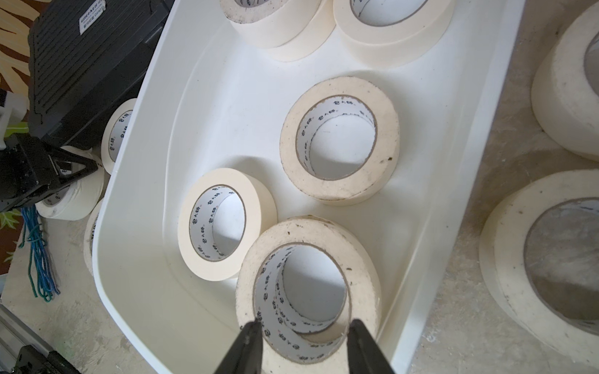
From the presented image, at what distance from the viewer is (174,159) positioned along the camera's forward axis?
12.78 inches

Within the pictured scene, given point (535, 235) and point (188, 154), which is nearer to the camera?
point (535, 235)

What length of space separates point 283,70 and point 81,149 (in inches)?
16.04

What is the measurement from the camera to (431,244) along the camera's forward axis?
14.6cm

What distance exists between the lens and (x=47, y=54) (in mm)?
449

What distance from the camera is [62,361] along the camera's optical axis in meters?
0.392

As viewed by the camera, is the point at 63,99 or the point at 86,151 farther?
the point at 86,151

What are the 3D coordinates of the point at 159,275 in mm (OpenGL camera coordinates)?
(-171, -102, -299)

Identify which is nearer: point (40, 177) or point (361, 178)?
point (361, 178)

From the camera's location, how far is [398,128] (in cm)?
21.8

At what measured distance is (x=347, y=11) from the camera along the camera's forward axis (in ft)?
0.849

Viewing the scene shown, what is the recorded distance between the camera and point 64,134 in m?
0.419

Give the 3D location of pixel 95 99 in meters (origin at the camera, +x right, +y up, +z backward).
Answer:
(-0.322, 0.129, -0.392)

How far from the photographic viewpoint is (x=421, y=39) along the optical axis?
0.769ft

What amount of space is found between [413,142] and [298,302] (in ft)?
0.633

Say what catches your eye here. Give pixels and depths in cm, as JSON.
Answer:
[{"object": "table", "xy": [576, 265], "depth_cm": 18.2}]

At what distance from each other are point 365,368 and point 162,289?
28.8cm

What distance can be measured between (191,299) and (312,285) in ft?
0.497
